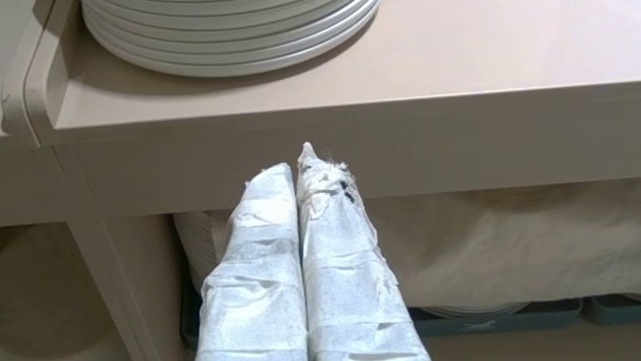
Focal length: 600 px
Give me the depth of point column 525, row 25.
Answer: The camera is 0.450 m from point column 525, row 25.
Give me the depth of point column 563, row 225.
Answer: The camera is 0.681 m from point column 563, row 225.
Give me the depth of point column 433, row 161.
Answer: The camera is 0.438 m from point column 433, row 161.
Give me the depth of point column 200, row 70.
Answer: The camera is 0.395 m from point column 200, row 70.
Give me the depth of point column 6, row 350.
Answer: The camera is 0.706 m from point column 6, row 350.
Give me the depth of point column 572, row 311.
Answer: The camera is 0.812 m from point column 572, row 311.
